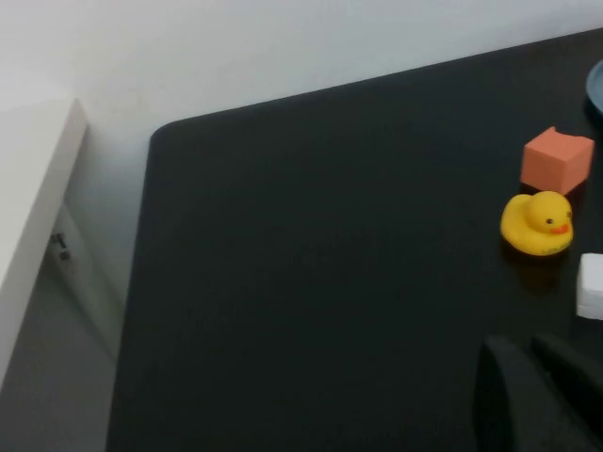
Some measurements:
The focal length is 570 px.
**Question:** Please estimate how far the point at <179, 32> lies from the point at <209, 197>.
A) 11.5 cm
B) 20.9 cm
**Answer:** B

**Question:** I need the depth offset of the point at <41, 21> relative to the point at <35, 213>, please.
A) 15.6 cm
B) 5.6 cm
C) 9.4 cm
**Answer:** C

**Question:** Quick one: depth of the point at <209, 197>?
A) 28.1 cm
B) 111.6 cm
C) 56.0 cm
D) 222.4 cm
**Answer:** C

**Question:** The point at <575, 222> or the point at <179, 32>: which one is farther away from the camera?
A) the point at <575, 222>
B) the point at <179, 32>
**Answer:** B

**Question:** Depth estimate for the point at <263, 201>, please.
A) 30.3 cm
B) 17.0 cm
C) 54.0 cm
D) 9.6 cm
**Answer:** C

